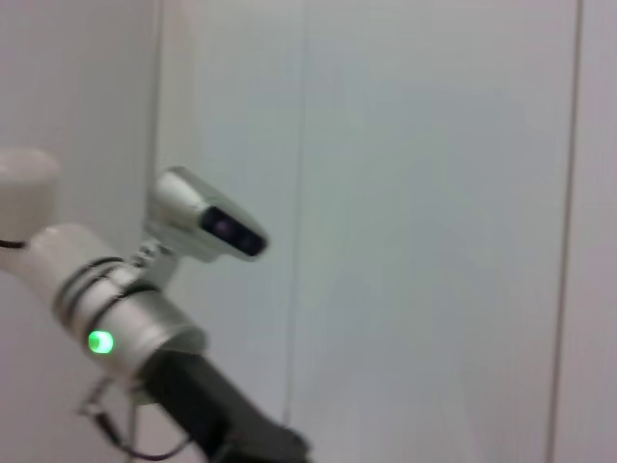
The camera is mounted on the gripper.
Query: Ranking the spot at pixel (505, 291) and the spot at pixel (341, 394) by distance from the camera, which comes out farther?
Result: spot at pixel (341, 394)
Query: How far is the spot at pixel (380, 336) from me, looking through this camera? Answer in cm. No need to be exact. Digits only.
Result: 54
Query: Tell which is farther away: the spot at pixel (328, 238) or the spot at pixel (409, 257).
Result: spot at pixel (328, 238)
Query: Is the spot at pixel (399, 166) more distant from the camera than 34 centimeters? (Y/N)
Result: Y
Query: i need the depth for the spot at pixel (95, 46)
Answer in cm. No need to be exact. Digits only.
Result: 123
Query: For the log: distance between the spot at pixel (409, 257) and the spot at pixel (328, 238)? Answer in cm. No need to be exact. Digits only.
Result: 13
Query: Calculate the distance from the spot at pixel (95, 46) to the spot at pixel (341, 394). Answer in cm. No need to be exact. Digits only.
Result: 97
